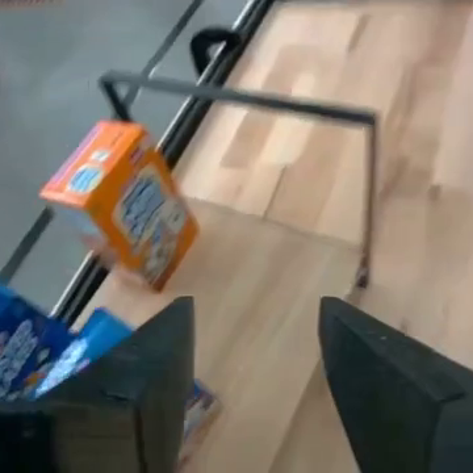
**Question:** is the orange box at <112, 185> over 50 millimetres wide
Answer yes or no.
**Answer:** yes

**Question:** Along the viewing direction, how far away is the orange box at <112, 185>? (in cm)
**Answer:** 27.3 centimetres

